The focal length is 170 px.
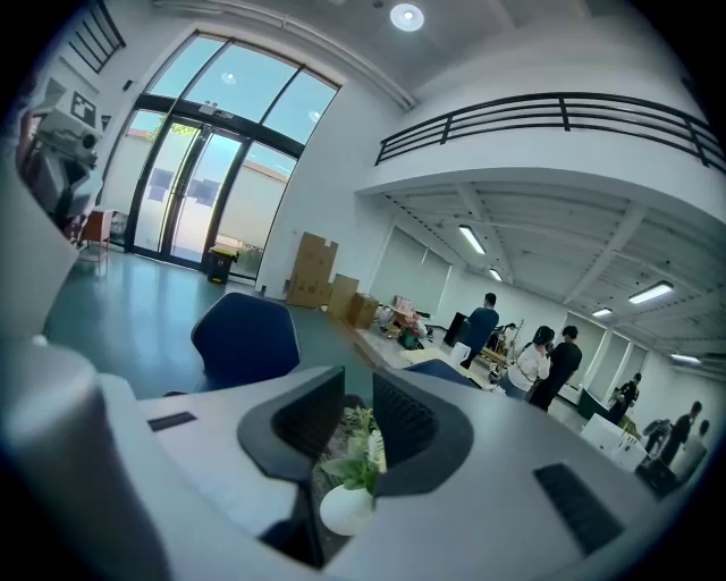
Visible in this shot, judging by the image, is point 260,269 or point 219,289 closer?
point 219,289

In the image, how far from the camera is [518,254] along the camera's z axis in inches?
117.97

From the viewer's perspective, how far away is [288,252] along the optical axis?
2922 mm

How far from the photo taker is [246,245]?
9.002 ft

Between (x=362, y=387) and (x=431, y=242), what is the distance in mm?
4486

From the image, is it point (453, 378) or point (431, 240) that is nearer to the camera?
point (453, 378)

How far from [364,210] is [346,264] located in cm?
121.0

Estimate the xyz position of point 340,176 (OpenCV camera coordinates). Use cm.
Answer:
(-39.8, -209.5, 291.7)

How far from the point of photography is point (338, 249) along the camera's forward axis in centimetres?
339.3

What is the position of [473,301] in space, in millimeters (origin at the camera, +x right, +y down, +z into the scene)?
(3893, 500, 5367)

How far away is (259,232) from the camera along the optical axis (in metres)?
2.786

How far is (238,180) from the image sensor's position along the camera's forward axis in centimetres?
230.9

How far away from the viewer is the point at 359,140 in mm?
2792

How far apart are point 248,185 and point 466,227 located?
3.769 meters

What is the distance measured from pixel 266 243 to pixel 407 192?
2.784 m

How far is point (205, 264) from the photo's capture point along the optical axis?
2.433m

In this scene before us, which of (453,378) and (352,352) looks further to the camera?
(352,352)

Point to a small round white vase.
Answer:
(344, 510)
